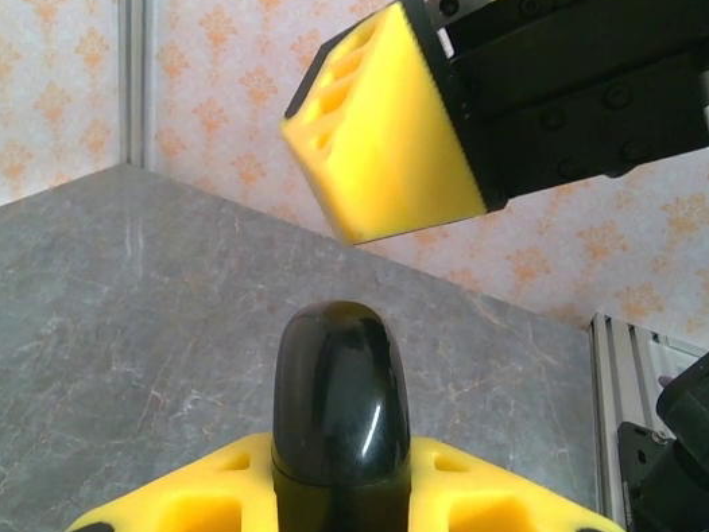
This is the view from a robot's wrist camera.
> Which of the surface at column 351, row 111 or the surface at column 120, row 342 is the shorter distance from the camera?
surface at column 351, row 111
> quick q: the surface at column 636, row 112 farther from cam than the surface at column 395, row 212?
Yes
> Between the surface at column 351, row 111 and the surface at column 658, row 23, how far is it, in centimetres?
7.7
> camera distance: the surface at column 658, row 23 less than the surface at column 526, row 408?
Yes
> Give the depth of the surface at column 565, row 43 relative to the camera. Measure in centimetres.
13.4
